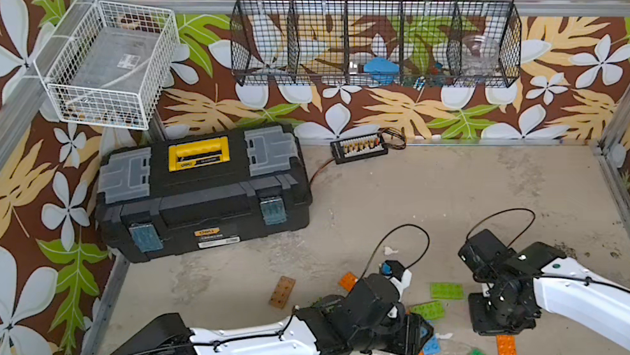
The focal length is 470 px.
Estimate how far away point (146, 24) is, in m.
0.953
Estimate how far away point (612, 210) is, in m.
1.113
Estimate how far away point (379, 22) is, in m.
0.966
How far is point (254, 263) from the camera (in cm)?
100.7
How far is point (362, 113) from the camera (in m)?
1.209
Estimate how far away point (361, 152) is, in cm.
120.5
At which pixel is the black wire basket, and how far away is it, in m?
(329, 33), 1.008 m
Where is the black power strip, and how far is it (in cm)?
(372, 145), 120.7 cm
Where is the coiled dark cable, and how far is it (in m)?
(380, 131), 1.238 m
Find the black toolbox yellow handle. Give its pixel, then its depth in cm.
(173, 195), 90.4 cm
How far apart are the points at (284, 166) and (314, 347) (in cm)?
44.2
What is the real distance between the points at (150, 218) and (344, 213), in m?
0.420
